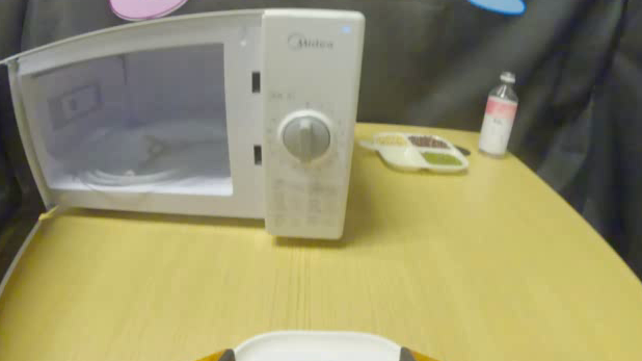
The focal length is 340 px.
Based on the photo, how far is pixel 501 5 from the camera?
600 millimetres

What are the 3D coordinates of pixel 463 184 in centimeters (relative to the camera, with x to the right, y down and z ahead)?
(22.8, 0.3, 49.8)

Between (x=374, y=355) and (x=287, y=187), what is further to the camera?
(x=287, y=187)

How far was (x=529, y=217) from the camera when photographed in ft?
1.378

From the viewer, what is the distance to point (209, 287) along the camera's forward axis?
286 mm

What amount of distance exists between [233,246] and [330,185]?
5.26 inches

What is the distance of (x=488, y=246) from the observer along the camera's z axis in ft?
1.171

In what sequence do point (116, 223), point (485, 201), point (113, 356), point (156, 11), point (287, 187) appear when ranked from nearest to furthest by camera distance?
point (113, 356) < point (287, 187) < point (116, 223) < point (485, 201) < point (156, 11)

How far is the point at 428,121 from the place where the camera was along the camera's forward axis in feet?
2.524

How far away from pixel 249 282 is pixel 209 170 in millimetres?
173

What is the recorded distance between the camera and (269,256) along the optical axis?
33.2 centimetres

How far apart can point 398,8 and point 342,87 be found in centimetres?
53.1

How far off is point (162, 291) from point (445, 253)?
0.985 ft

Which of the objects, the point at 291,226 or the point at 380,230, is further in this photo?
the point at 380,230

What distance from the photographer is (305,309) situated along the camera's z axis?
0.268 metres

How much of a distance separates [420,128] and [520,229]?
1.408 feet

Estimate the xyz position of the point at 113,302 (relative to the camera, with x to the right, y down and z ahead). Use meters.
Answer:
(-0.201, 0.126, 0.255)

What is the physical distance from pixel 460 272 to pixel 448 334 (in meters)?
0.091

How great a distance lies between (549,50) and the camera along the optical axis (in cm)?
64.1

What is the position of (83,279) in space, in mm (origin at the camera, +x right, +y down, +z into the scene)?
(-256, 111, 275)

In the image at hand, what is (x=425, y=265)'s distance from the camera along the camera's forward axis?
324 mm

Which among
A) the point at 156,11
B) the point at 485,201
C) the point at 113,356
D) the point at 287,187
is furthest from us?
the point at 156,11
